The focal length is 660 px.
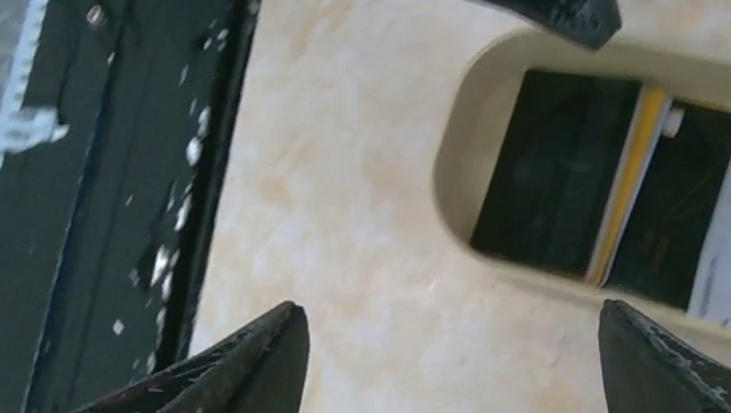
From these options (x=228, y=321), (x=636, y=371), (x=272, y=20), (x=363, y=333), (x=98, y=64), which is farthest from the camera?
(x=98, y=64)

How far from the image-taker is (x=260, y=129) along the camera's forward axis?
0.344 m

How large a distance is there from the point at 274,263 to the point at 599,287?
15.4 centimetres

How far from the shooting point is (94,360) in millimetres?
344

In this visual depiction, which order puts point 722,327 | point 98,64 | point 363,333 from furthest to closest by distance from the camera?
point 98,64 > point 363,333 > point 722,327

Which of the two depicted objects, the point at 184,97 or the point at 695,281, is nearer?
the point at 695,281

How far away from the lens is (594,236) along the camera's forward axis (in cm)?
25.0

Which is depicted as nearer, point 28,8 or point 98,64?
point 98,64

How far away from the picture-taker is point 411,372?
28.9 centimetres

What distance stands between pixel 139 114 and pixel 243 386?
0.289 metres

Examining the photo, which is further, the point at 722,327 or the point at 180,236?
the point at 180,236

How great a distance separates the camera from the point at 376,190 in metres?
0.314

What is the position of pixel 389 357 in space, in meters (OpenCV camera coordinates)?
(0.011, 0.068, 0.294)

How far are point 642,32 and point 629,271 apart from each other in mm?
112

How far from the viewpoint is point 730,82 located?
242 millimetres

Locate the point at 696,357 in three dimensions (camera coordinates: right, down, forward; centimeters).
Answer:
(5.5, 2.5, 10.2)

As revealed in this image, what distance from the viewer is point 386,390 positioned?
0.291 m

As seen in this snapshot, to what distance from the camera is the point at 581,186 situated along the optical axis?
10.20 inches

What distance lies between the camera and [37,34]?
400 mm

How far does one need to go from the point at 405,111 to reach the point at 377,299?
0.297 feet

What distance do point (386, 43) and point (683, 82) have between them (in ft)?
0.472

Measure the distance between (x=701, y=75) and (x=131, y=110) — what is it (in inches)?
11.15

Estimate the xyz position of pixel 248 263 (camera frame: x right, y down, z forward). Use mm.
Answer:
(-55, 28, 329)
